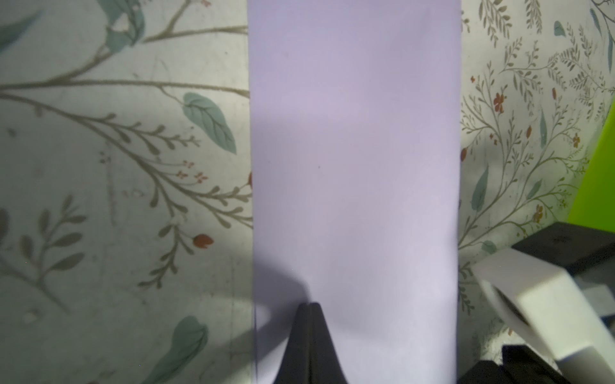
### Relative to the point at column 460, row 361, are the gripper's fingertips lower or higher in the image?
Higher

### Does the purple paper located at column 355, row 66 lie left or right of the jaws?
right

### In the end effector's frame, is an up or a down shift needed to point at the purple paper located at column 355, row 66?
Up

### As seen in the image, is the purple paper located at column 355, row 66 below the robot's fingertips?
No

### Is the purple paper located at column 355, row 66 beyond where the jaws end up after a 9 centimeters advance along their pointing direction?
No

